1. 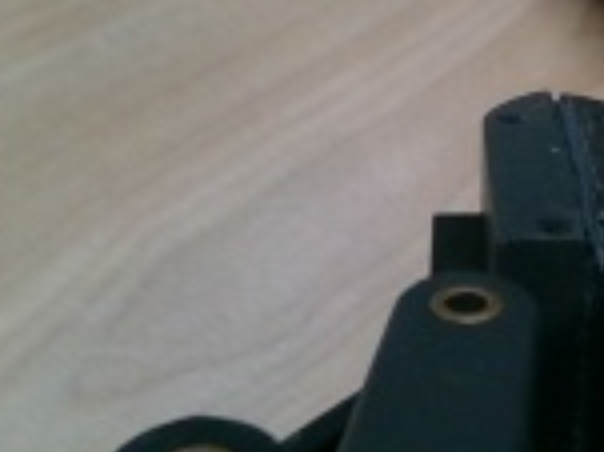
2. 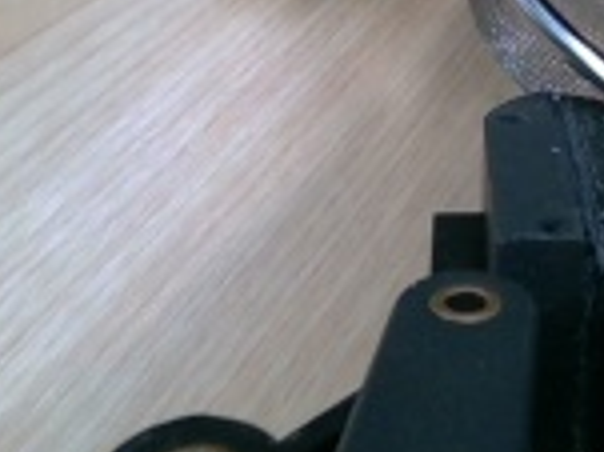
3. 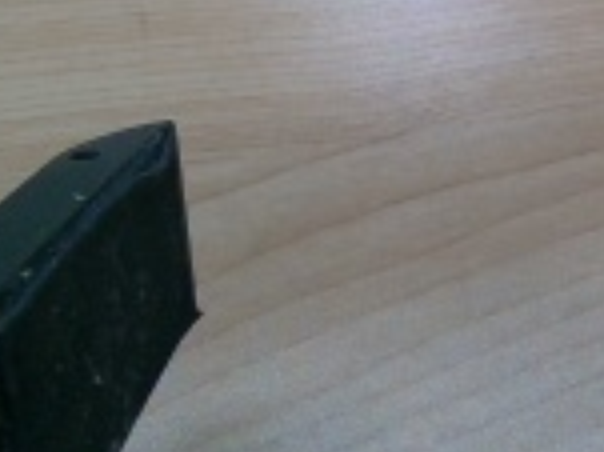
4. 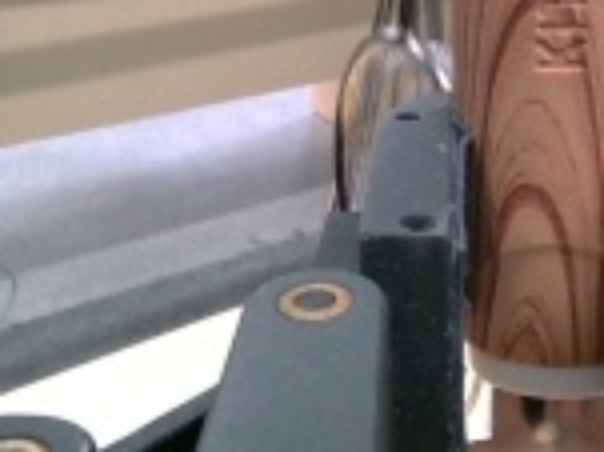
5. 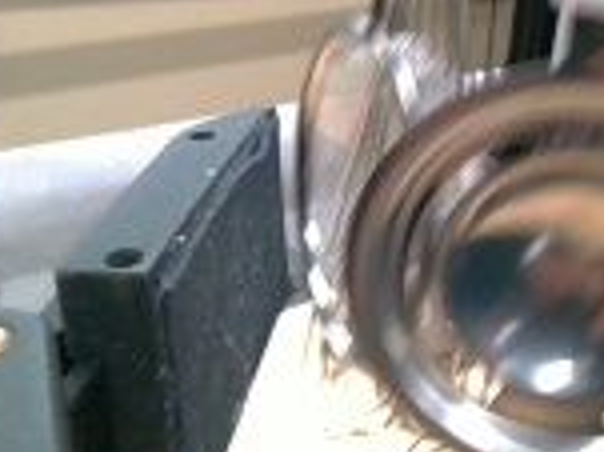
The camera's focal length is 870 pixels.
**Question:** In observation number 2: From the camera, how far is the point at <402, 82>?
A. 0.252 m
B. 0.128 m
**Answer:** B

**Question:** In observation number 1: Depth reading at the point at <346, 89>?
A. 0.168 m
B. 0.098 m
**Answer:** A

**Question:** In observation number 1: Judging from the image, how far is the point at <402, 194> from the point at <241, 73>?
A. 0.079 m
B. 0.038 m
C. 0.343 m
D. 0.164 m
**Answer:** B

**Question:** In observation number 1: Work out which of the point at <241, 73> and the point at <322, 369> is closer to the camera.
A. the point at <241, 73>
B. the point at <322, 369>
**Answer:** B

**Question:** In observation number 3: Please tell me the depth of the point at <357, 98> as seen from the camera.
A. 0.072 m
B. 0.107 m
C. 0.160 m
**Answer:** C

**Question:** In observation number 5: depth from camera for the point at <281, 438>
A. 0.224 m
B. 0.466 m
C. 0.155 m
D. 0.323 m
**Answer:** B

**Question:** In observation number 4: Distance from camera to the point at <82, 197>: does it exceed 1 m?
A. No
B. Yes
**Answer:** B

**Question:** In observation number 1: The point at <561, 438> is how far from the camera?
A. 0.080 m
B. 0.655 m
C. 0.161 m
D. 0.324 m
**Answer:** A

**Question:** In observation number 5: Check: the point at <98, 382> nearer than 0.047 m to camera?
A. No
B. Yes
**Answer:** A

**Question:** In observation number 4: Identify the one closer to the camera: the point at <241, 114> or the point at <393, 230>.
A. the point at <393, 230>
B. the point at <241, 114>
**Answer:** A

